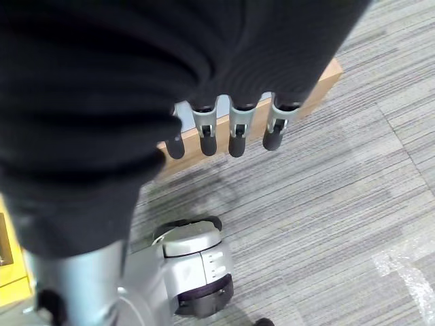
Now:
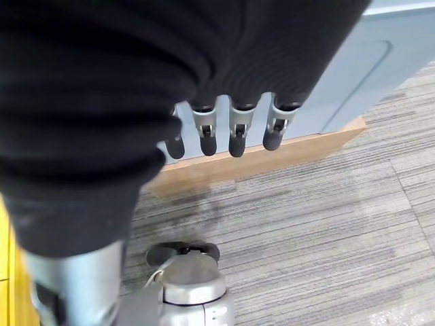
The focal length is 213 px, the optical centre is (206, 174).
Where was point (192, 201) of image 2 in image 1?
[187, 180]
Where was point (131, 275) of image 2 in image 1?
hidden
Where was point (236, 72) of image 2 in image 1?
on the gripper
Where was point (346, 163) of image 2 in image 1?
[333, 114]
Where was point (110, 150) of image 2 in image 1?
on the gripper
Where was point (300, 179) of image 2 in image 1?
[289, 139]
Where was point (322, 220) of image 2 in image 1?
[315, 175]
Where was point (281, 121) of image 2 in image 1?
on the gripper
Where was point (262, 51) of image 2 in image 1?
on the gripper
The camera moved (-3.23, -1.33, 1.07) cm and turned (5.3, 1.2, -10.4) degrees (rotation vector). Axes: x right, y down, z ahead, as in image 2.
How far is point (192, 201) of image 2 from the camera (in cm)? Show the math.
In image 1: (187, 180)
Lens distortion: small
With the camera's turn undone = (187, 180) rotated by (-5.3, -1.2, 10.4) degrees = (180, 196)
Shift in x = 180 - 192 = -12 px
Pixels from centre = 180 - 206 = -26 px
Depth = (focal length · move right - pixels from centre · move ahead) / shift = (213 · (-3.23) - (-26) · 1.07) / (-12) = (-687.99 - (-27.82)) / (-12) = -660.17 / (-12) = 55.0 cm
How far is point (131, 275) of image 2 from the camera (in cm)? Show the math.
In image 1: hidden, so can't triangulate
Depth by eye ≈ 52.9 cm
